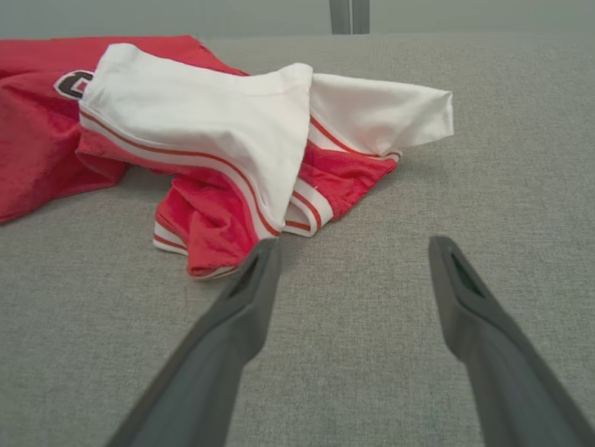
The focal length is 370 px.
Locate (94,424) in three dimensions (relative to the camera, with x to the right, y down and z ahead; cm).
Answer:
(-10.5, 10.5, 20.4)

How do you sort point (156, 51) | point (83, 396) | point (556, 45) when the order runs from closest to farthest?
point (83, 396)
point (156, 51)
point (556, 45)

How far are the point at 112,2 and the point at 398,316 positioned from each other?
33.35 inches

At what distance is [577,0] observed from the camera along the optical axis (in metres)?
0.590

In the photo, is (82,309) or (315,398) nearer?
(315,398)

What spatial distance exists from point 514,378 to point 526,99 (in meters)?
0.318

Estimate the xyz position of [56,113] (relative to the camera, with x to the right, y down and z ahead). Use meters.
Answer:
(-0.164, -0.075, 0.268)

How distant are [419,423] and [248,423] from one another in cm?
8.5

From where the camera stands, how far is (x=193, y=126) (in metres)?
0.227

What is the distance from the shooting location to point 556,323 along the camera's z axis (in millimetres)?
187

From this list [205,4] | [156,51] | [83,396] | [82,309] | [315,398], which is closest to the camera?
[315,398]

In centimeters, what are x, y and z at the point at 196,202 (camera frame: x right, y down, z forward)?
(-6.1, -1.3, 23.5)

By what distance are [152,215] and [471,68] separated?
1.035 ft

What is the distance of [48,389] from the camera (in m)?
0.217

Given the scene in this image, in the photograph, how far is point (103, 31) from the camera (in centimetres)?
80.4

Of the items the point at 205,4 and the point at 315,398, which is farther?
the point at 205,4

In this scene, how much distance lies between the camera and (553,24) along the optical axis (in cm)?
62.4

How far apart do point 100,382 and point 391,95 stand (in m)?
0.241

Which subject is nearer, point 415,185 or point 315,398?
point 315,398

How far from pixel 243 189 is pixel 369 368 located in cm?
12.1

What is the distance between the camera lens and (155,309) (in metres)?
0.229

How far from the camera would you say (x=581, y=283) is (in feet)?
0.645

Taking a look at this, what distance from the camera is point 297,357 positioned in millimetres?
201
